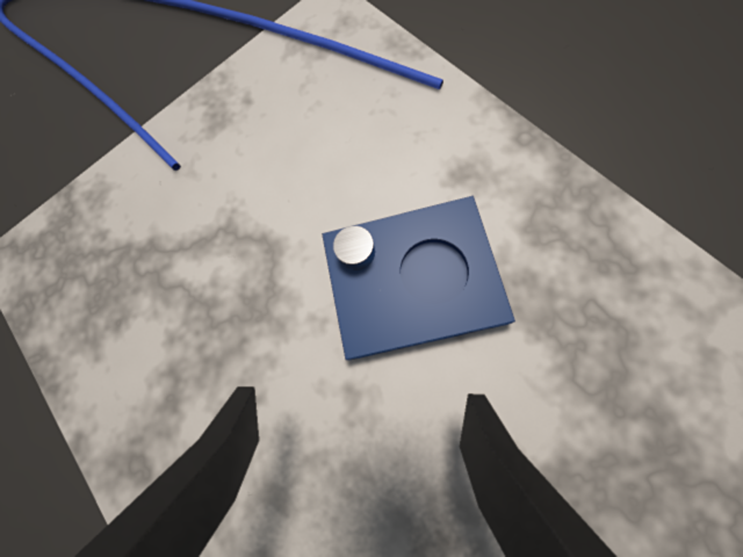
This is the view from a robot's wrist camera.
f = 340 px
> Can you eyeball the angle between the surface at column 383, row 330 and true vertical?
about 90 degrees
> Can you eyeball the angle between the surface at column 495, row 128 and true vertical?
about 90 degrees
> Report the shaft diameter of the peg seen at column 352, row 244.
about 0.7 inches
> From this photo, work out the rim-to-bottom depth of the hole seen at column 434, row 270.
about 0.2 inches
